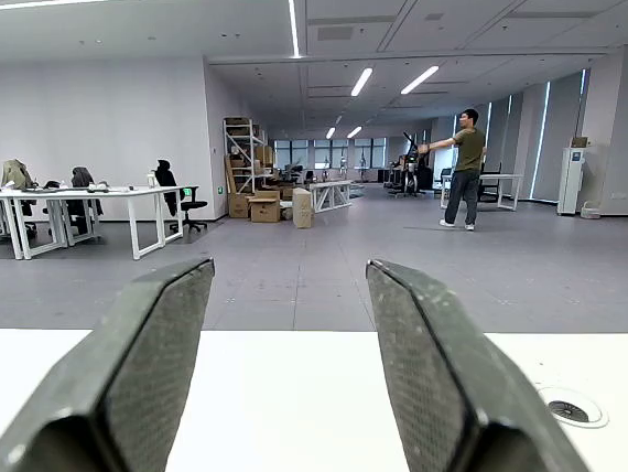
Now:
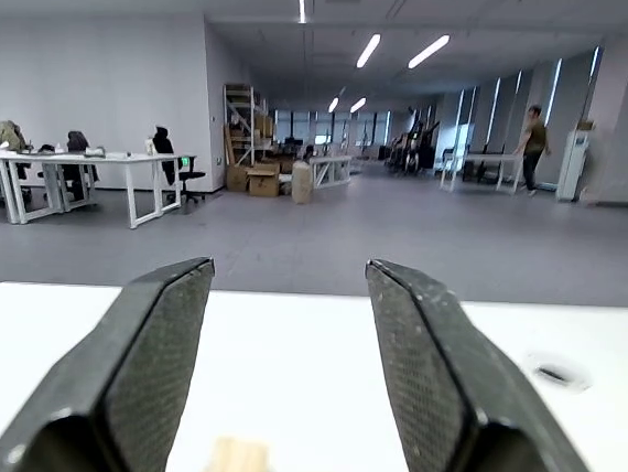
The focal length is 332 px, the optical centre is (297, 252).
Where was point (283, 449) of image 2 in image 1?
out of view
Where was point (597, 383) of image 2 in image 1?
[613, 419]
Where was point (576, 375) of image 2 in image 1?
[592, 412]
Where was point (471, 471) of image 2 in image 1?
on the gripper
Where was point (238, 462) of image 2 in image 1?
out of view
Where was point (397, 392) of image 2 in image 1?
on the gripper
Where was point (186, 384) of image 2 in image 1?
on the gripper
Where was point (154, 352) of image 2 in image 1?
on the gripper
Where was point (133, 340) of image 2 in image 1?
on the gripper
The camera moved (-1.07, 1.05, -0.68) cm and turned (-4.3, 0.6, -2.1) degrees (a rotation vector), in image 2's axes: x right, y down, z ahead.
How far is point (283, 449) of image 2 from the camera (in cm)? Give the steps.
Same point in image 1: out of view, so can't triangulate
Depth ~ 23.5 cm
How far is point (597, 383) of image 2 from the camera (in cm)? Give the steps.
Same point in image 1: (613, 419)
Lens distortion: small
With the camera's turn undone = (613, 419) rotated by (4.3, -0.6, 2.1) degrees = (590, 398)
Shift in y = 398 - 383 = 15 px
Pixels from centre = 398 - 252 = 146 px
Depth = (focal length * move down - pixels from centre * move ahead) / shift = (332 * 1.05 - 146 * (-0.68)) / 15 = (348.6 - (-99.28)) / 15 = 447.88 / 15 = 29.9 cm
